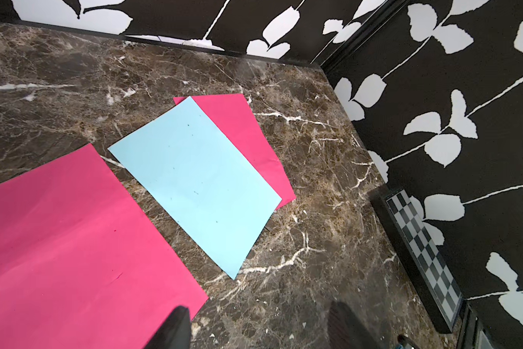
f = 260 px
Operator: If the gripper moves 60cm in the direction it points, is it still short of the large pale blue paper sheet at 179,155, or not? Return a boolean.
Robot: false
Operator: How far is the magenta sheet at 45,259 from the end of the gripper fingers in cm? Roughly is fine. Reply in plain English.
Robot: From the fingertips, the distance to the magenta sheet at 45,259 comes to 23cm.
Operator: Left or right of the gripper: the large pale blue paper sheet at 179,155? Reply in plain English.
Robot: The large pale blue paper sheet at 179,155 lies to the gripper's left.
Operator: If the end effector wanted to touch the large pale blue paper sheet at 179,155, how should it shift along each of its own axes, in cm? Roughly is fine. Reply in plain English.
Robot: The hand-frame displacement from the fingertips to the large pale blue paper sheet at 179,155 is 10cm left, 6cm down and 26cm forward.
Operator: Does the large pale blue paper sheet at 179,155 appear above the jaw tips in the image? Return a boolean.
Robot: True.
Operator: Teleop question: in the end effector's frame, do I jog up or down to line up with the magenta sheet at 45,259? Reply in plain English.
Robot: For pointing at the magenta sheet at 45,259, the required vertical shift in the gripper's own frame is down.
